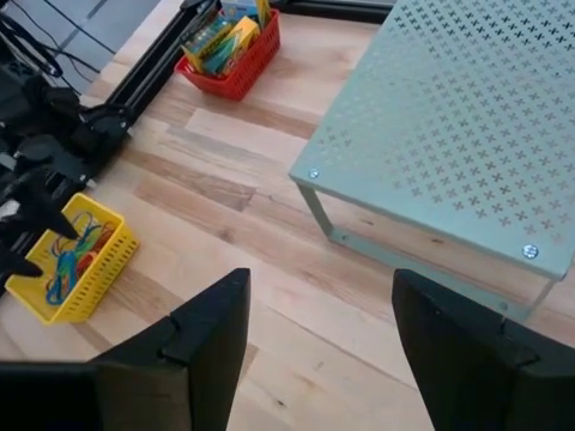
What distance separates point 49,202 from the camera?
1.337 feet

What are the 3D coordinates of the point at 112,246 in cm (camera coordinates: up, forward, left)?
(-3.8, 48.6, 22.1)

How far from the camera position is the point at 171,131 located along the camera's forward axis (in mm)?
626

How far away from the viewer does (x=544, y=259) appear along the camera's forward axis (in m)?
0.250

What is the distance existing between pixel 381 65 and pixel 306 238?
0.207 meters

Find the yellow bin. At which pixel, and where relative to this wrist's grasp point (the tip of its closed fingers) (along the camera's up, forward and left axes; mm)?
(100,278), offset (-61, 385, 250)

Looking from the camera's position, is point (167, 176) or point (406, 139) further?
point (167, 176)

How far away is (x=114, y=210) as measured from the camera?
58.5cm

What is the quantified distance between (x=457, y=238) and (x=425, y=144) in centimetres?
8.4

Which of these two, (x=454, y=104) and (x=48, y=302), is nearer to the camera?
(x=454, y=104)

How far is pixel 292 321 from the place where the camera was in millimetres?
424

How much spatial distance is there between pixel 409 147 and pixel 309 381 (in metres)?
0.247

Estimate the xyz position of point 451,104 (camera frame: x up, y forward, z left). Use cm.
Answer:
(9.3, 32.6, -13.7)

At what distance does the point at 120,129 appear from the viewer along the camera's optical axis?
0.629 m

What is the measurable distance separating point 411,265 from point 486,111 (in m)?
0.172

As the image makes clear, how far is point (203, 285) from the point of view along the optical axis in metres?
0.479

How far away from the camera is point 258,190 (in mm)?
519
